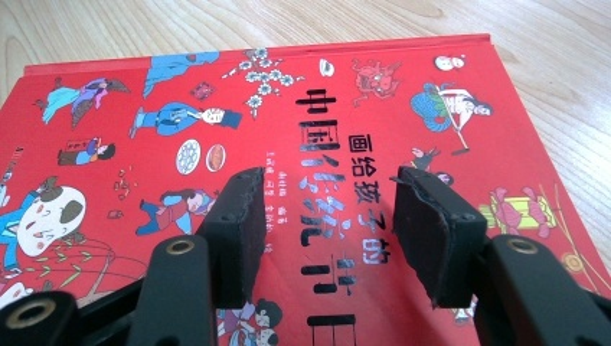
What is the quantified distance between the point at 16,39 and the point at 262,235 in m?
0.226

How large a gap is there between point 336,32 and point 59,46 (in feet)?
0.564

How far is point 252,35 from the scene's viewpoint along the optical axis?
188 millimetres

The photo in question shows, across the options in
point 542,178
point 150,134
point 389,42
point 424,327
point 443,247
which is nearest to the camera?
point 443,247

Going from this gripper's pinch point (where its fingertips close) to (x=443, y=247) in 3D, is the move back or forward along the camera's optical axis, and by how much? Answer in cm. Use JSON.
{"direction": "back", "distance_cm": 4.4}

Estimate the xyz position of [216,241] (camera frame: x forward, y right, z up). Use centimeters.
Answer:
(6.8, -1.9, -1.5)

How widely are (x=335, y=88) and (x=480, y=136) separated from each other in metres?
0.066

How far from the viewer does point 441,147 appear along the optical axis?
127 mm

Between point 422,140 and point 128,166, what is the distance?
0.407 feet

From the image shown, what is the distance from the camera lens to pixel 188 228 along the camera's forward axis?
0.382ft

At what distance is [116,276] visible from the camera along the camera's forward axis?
10.9 cm

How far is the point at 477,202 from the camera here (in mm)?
115

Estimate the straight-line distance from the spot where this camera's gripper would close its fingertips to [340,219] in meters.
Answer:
0.012

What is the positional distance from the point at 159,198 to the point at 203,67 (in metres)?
0.074

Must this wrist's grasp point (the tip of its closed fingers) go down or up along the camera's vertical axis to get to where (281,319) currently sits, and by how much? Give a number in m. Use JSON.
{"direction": "down", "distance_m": 0.040}

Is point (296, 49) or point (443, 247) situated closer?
point (443, 247)

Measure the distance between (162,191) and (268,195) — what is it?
0.143 feet

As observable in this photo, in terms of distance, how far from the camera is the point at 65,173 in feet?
0.435

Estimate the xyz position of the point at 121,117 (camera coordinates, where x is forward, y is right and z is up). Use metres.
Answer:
(0.146, -0.086, 0.026)

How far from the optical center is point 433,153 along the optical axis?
126 mm

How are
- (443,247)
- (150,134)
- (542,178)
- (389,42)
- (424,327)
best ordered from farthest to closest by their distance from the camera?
1. (389,42)
2. (150,134)
3. (542,178)
4. (424,327)
5. (443,247)

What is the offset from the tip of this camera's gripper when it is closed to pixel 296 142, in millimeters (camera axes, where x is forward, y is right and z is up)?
(21, -13, 20)

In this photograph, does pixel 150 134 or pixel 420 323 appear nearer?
pixel 420 323

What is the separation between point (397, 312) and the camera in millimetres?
98

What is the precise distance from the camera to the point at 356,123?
0.136 meters

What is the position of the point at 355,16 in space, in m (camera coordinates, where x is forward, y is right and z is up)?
(0.191, 0.031, 0.095)

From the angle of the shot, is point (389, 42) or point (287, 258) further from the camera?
point (389, 42)
